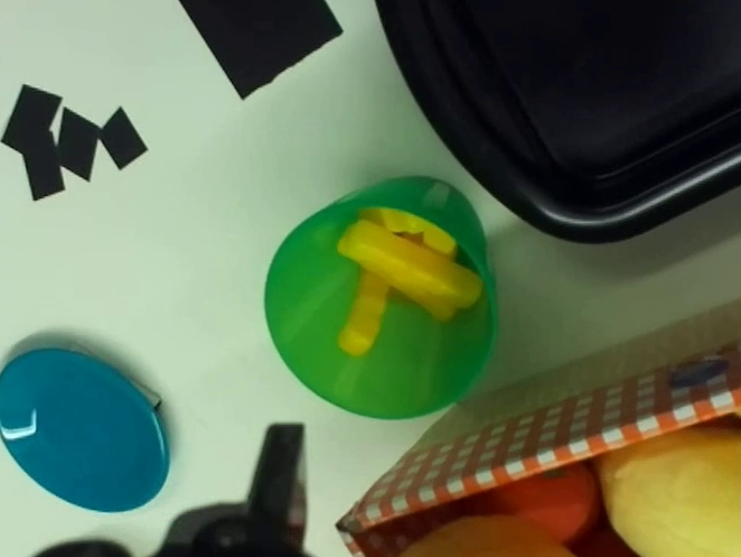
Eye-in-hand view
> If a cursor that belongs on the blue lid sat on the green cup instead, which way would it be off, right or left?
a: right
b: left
a
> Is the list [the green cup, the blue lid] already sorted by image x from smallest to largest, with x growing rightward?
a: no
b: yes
a
